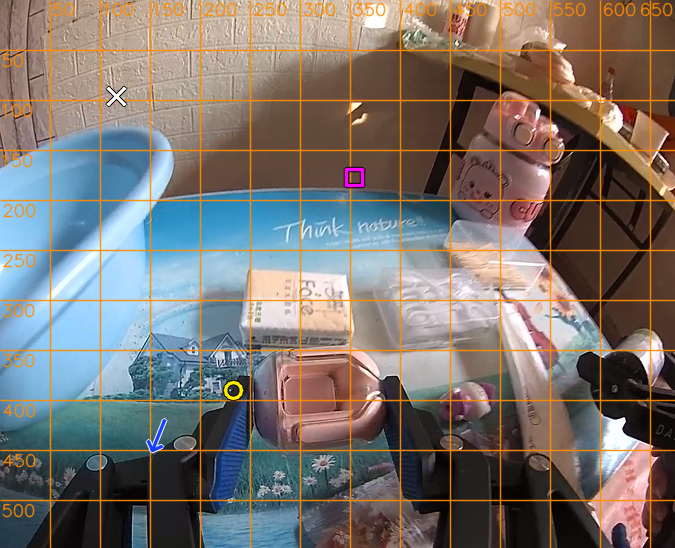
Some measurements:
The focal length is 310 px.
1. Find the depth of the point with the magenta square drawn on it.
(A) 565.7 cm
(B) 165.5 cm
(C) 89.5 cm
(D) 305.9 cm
C
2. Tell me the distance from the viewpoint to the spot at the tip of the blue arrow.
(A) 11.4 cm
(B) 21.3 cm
A
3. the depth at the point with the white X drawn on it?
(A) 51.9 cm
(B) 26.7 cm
A
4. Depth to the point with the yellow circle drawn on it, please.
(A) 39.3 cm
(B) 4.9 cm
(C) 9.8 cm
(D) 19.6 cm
C
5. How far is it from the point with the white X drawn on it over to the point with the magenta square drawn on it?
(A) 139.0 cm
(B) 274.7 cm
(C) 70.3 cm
C
